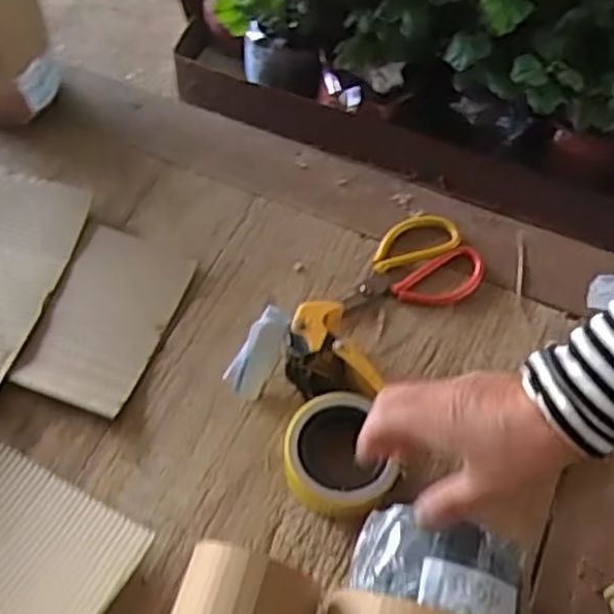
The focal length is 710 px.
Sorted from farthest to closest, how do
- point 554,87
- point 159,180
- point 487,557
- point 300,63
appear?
point 300,63, point 554,87, point 159,180, point 487,557

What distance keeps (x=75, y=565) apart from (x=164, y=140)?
46.1 cm

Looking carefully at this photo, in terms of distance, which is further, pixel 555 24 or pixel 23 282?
pixel 555 24

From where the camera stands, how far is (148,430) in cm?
61.9

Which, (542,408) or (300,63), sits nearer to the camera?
(542,408)

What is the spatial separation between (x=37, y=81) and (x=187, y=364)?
13.76 inches

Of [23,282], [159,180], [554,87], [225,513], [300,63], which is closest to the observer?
[225,513]

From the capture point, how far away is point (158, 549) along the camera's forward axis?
0.565 m

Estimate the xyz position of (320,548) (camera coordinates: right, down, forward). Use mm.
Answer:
(11, 197, 574)

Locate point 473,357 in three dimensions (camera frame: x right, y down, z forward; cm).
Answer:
(15.5, 4.7, 67.7)

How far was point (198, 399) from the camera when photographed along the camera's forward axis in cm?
64.3

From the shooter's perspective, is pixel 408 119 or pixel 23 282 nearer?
pixel 23 282

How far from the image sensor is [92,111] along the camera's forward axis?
0.778 metres

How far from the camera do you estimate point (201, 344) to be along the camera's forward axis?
0.673m

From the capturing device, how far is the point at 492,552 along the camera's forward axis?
471mm

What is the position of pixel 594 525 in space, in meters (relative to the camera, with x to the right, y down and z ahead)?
(0.233, 0.178, 0.587)

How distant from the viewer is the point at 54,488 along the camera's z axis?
1.885ft

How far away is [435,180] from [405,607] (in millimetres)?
741

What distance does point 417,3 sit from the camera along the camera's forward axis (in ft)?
2.836

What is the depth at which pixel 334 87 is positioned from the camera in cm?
103.1

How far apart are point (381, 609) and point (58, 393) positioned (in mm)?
341

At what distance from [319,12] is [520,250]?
1.404 ft

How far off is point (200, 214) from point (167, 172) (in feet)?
0.209
